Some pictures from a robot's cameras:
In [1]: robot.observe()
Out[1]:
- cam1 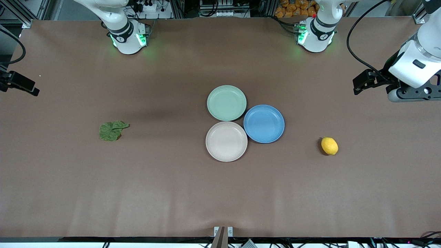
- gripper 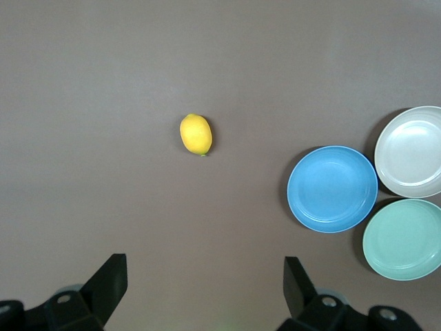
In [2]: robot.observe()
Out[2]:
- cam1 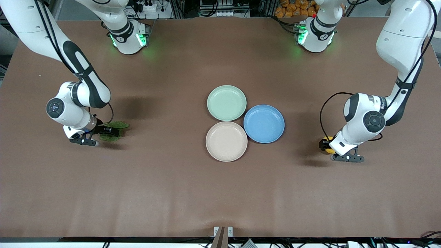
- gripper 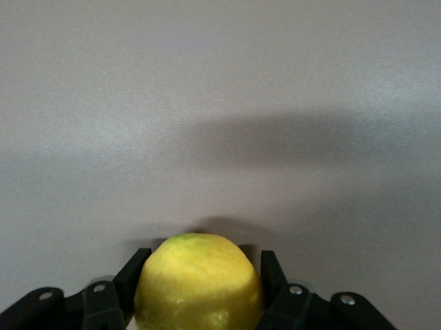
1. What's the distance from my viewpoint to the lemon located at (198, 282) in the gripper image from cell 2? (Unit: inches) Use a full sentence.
Seen from the camera, the lemon located at (198, 282) in the gripper image from cell 2 lies at a depth of 4.4 in.
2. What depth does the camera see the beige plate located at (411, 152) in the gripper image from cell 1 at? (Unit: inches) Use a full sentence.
The camera sees the beige plate located at (411, 152) in the gripper image from cell 1 at a depth of 22.8 in.
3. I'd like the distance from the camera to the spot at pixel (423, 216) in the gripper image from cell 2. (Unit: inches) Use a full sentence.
The range from the camera to the spot at pixel (423, 216) in the gripper image from cell 2 is 6.1 in.
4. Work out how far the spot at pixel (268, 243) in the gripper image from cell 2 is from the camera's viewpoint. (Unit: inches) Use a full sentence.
The distance between the lens and the spot at pixel (268, 243) in the gripper image from cell 2 is 6.2 in.
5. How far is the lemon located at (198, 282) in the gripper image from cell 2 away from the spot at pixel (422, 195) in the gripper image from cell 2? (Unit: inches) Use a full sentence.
Measured point to point, the lemon located at (198, 282) in the gripper image from cell 2 and the spot at pixel (422, 195) in the gripper image from cell 2 are 5.3 in apart.
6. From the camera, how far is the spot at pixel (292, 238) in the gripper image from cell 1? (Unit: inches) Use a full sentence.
The camera depth at the spot at pixel (292, 238) in the gripper image from cell 1 is 24.8 in.
